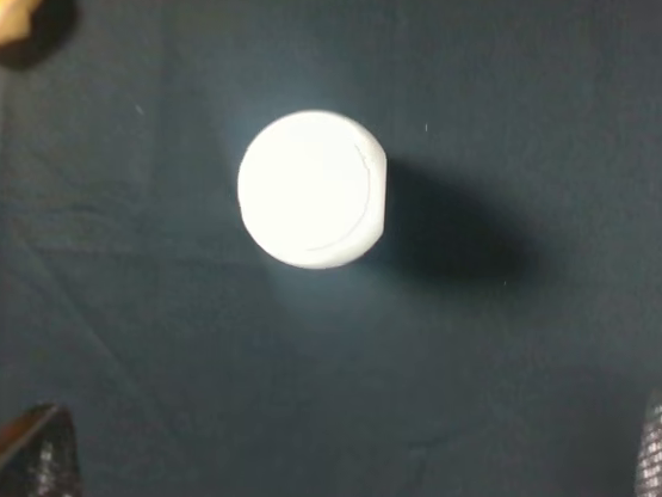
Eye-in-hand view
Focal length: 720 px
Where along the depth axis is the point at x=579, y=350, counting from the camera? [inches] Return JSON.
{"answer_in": 14.3}

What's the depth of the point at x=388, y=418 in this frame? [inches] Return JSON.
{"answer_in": 14.4}

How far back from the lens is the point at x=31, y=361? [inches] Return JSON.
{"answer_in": 14.4}

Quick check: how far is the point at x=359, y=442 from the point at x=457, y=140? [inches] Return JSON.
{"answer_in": 6.3}

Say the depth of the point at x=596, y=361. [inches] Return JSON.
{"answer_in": 14.3}

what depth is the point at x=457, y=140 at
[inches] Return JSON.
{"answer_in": 14.1}

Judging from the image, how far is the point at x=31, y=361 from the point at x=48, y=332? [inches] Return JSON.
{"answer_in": 0.7}

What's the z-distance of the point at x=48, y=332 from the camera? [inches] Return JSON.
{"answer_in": 14.4}

